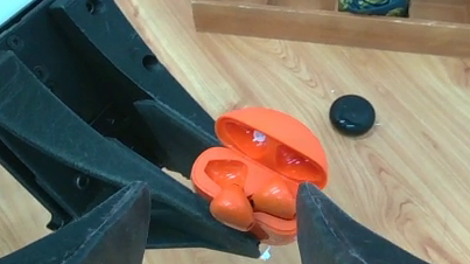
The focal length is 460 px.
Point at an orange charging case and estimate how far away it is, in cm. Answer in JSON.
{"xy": [248, 178], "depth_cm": 17.1}
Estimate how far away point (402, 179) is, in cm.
46.2
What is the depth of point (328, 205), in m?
0.123
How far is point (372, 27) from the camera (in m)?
0.529
